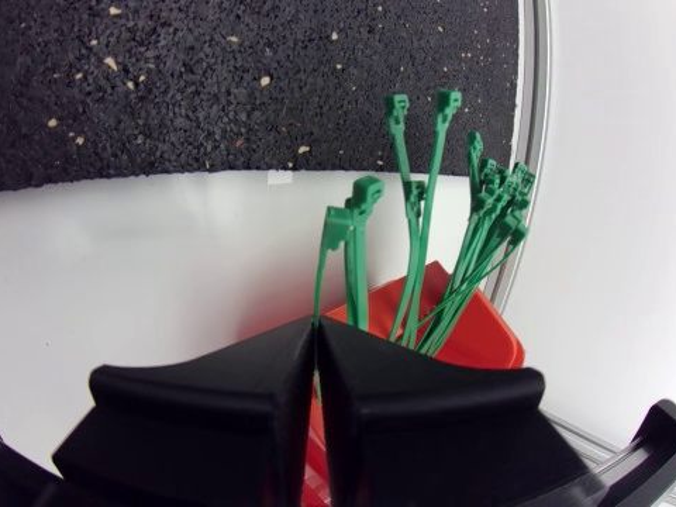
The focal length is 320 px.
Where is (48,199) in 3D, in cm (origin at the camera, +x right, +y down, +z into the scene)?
(-10.7, -1.9, 8.1)

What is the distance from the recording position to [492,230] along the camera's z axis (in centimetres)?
15.7

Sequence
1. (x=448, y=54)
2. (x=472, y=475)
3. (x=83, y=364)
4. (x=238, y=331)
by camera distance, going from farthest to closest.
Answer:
(x=448, y=54) > (x=238, y=331) > (x=83, y=364) > (x=472, y=475)

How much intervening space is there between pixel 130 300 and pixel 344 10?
0.569 ft

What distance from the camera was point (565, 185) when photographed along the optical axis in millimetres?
391

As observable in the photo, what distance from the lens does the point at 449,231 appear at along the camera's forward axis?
0.300 metres

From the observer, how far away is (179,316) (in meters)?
0.141

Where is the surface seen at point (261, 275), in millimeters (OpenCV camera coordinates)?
(-41, 12, 168)

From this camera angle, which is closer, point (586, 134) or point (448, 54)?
point (448, 54)

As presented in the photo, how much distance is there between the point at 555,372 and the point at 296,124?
0.556 metres

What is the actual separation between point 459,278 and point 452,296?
1.0cm

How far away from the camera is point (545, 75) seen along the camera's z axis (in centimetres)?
33.9

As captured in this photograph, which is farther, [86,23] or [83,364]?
[83,364]

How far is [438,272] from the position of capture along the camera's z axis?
181 mm

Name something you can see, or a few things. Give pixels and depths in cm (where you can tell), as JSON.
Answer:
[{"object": "red box", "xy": [482, 331], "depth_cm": 19.0}, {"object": "green cable tie", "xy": [359, 271]}]

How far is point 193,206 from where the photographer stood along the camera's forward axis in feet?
0.421

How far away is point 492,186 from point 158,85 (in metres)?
0.159

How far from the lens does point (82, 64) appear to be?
0.219 ft
